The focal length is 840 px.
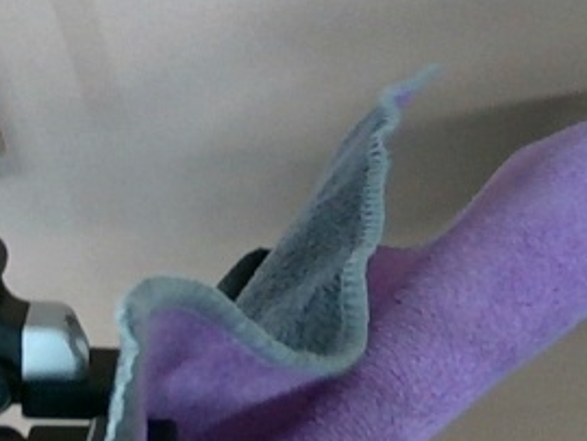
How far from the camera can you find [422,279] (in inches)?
9.62

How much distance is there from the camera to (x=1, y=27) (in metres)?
0.58

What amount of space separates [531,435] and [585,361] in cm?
6.0

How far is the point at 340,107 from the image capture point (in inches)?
18.81

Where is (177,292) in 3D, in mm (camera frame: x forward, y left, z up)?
(167, 23, -14)

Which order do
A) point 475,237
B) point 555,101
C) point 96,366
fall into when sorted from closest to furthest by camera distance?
point 96,366
point 475,237
point 555,101

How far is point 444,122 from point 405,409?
25.8cm

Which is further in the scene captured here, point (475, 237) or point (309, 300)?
point (475, 237)

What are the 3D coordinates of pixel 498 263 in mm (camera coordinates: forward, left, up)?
(254, -59, -12)

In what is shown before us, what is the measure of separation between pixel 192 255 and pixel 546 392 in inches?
9.24

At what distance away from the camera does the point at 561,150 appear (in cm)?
29.7

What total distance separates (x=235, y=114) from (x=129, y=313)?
361 millimetres

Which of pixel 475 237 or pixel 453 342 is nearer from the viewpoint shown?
pixel 453 342

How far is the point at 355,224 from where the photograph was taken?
0.736 feet

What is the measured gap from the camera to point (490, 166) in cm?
45.0

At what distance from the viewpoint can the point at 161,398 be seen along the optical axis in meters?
0.18

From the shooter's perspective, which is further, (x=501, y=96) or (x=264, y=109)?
(x=264, y=109)

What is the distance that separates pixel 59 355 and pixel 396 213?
12.21 inches

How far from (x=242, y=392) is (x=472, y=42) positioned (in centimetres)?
28.9

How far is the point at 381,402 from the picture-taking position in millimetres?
217

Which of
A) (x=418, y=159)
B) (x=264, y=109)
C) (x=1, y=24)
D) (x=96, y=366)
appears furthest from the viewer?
(x=1, y=24)

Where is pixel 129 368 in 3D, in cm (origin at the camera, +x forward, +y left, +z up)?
(15.2, 3.0, -2.7)

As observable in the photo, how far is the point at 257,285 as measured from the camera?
9.10 inches
